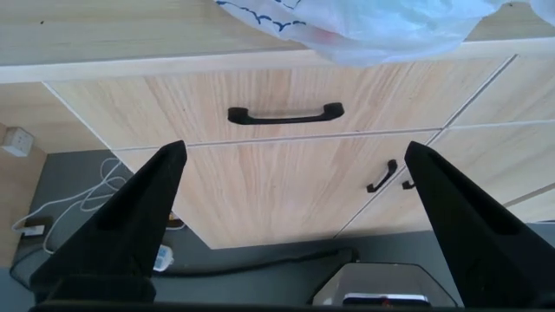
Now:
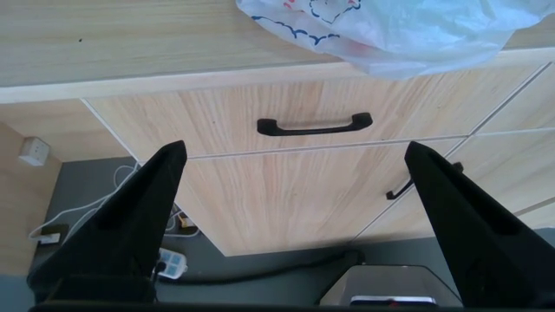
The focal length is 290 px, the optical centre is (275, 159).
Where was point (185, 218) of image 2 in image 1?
[171, 213]
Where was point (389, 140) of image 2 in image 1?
[364, 132]
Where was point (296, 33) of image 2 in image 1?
[259, 19]
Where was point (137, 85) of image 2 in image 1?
[100, 69]
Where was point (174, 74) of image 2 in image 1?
[138, 59]
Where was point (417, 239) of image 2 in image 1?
[402, 234]
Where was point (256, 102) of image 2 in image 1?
[225, 90]
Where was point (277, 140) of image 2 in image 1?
[251, 130]
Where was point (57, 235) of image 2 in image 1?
[41, 227]
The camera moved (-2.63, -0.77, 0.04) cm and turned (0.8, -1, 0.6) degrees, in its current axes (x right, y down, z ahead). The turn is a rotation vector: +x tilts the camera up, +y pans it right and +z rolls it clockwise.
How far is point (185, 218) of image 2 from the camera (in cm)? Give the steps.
Match in image 1: (171, 213)
Lens distortion: small
Corrected for the turn = (171, 213) rotated by (-0.8, 1, -0.6) degrees = (177, 218)
Shift in x = 177 - 185 = -8 px, too small to triangulate
Depth by eye ≈ 106.3 cm
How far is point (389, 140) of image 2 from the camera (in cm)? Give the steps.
Match in image 1: (364, 132)
Lens distortion: small
Corrected for the turn = (364, 132) rotated by (-0.8, 1, -0.6) degrees = (369, 135)
Shift in x = 369 - 389 = -20 px
Pixels from centre = 369 - 275 = 94 px
Depth = (focal length * move right - pixels from centre * move ahead) / shift = (290 * (-2.63) - 94 * 0.04) / (-20) = (-762.7 - 3.76) / (-20) = -766.46 / (-20) = 38.3 cm
